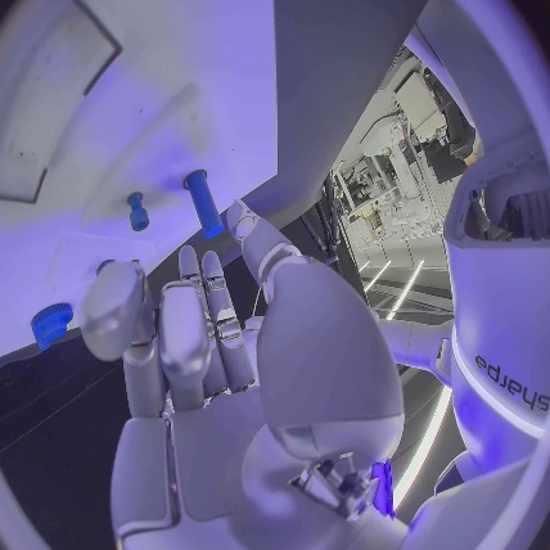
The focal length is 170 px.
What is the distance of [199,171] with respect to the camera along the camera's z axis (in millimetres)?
121

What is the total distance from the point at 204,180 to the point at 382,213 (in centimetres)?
360.7

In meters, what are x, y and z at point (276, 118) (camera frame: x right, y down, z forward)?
(0.004, -0.110, 0.130)

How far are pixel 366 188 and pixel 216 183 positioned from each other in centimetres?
392.9

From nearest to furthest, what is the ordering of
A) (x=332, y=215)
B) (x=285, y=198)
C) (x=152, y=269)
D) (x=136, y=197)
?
1. (x=136, y=197)
2. (x=152, y=269)
3. (x=285, y=198)
4. (x=332, y=215)

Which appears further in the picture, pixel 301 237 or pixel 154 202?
pixel 301 237

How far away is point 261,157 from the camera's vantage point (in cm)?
17.0

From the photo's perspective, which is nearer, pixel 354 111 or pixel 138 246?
pixel 138 246

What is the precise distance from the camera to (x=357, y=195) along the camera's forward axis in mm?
3267

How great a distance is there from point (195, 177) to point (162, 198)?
0.03m

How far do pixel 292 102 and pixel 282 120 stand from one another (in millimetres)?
17

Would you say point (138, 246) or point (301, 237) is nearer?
point (138, 246)

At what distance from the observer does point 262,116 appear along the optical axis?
0.12m

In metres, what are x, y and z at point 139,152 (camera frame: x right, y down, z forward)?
(-0.076, -0.059, 0.071)

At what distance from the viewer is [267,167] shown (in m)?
0.20

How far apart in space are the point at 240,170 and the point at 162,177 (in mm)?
86

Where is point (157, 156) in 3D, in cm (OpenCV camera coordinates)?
(-7.3, -6.2, 8.4)

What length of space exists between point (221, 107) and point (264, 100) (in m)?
0.03

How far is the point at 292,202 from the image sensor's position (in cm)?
41.4

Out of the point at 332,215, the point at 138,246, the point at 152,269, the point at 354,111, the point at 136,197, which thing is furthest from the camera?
the point at 332,215

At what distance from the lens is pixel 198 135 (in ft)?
0.32

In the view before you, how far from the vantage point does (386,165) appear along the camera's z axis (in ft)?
8.65

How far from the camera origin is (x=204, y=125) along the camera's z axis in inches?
3.64
